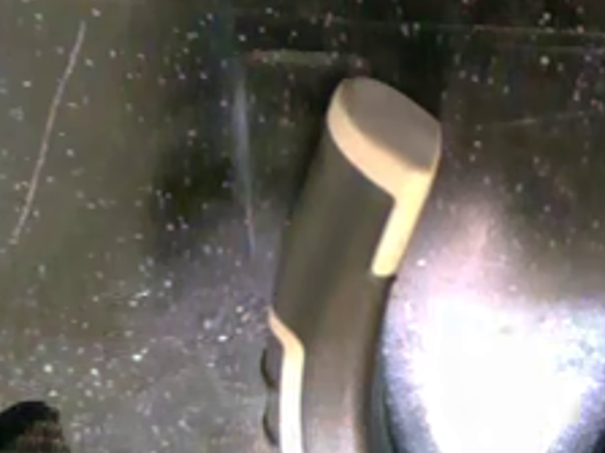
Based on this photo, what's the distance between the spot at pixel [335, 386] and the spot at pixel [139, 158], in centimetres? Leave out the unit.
3.6
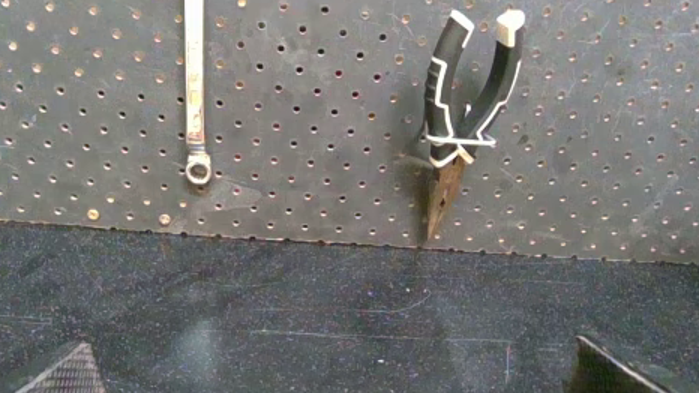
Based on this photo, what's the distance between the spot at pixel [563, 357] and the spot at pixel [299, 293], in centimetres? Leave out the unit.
17.3
